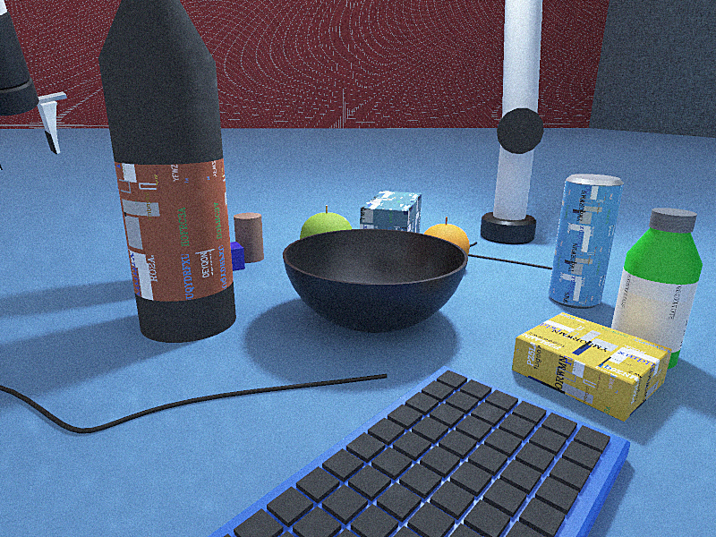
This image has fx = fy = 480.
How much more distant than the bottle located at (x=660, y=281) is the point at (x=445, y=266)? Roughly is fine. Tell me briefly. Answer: Approximately 5 in.
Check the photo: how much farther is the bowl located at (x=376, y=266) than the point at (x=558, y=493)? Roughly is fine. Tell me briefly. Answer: Just about 12 in.
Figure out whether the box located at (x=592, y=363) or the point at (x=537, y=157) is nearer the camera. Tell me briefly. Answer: Closer: the box located at (x=592, y=363)
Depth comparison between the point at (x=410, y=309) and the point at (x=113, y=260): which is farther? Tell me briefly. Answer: Looks like the point at (x=113, y=260).
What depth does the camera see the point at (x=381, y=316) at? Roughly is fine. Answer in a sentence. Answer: It's about 16 in away.
